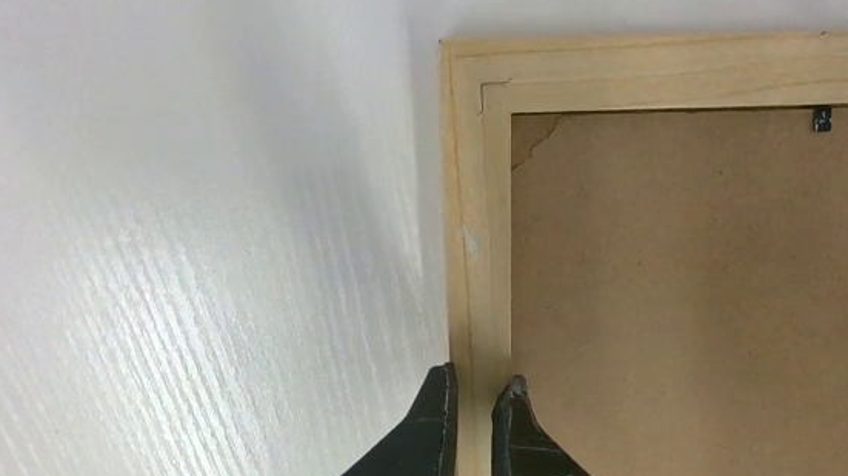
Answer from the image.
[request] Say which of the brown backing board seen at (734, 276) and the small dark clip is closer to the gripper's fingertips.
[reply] The brown backing board.
